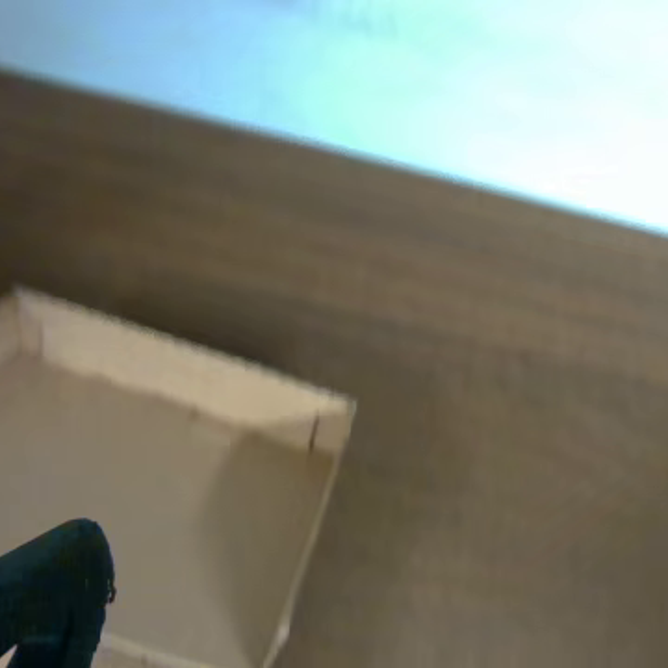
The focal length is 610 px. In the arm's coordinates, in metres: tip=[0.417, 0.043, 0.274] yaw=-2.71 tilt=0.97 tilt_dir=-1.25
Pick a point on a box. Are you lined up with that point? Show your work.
Box: pixel (60, 418)
Where the gripper would land if lowered vertically: (326, 633)
Error right in the picture ≈ -0.174 m
Error up in the picture ≈ 0.117 m
Picture right, in the arm's axes = (cos(yaw), sin(yaw)) = (cos(-2.71), sin(-2.71)) = (-0.908, -0.418)
Picture up, in the arm's axes = (-sin(yaw), cos(yaw)) = (0.418, -0.908)
Move = error right × picture right + error up × picture up = -0.174 × (-0.908, -0.418) + 0.117 × (0.418, -0.908) = (0.207, -0.034) m
Target = tip + move = (0.417, 0.043) + (0.207, -0.034) = (0.624, 0.009) m
Distance to move = √(0.207² + (-0.034)²) = 0.210 m
Lined up (within 0.02 m)? 0.210 ≥ 0.02, so no
